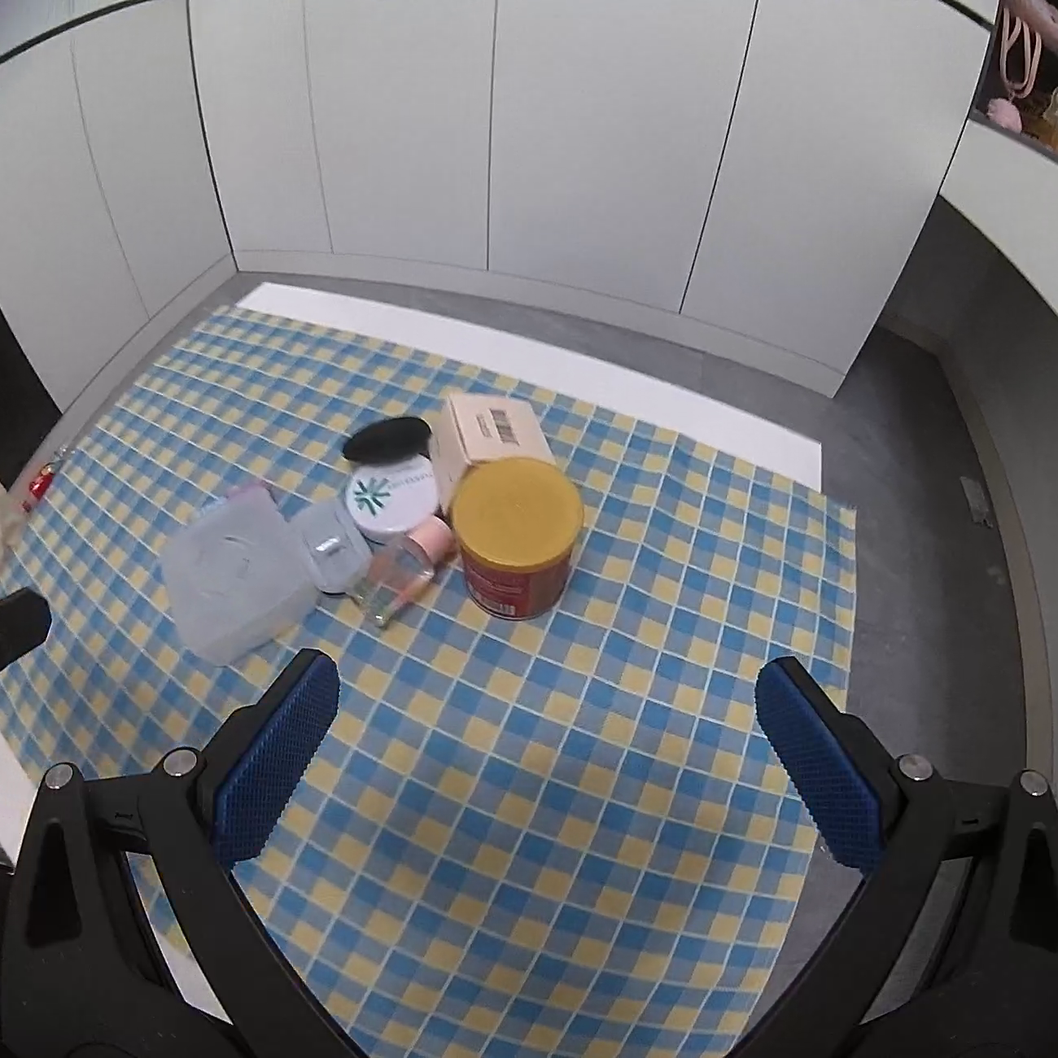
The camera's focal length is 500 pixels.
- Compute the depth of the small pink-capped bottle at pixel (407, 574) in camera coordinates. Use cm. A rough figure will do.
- The depth is 25 cm.
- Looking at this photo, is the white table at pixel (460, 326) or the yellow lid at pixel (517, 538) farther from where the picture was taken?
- I think the white table.
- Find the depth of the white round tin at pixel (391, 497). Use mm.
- Close to 266 mm.
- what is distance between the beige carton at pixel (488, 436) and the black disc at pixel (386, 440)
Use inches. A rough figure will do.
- Close to 3 in.
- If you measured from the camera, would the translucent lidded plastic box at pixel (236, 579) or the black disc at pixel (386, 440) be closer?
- Going with the translucent lidded plastic box.
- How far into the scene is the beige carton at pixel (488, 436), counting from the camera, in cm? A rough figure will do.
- That's 25 cm.
